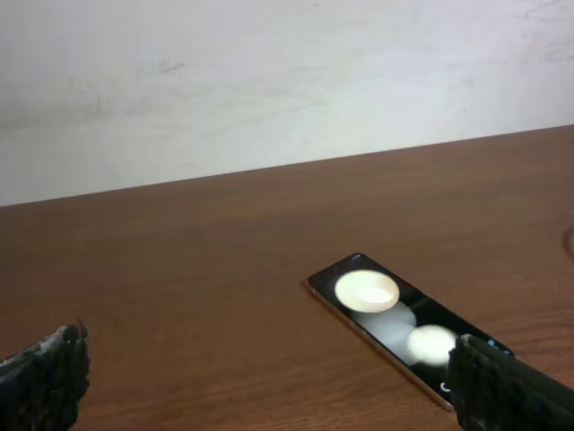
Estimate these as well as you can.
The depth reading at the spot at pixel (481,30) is 23 inches.
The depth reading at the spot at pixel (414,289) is 14 inches.
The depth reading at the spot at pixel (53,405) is 3 inches.
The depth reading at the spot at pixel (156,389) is 11 inches.
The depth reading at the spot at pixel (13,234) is 20 inches.
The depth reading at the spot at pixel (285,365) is 12 inches.
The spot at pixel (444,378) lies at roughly 11 inches from the camera.
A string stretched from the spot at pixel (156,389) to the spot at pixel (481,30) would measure 25 inches.
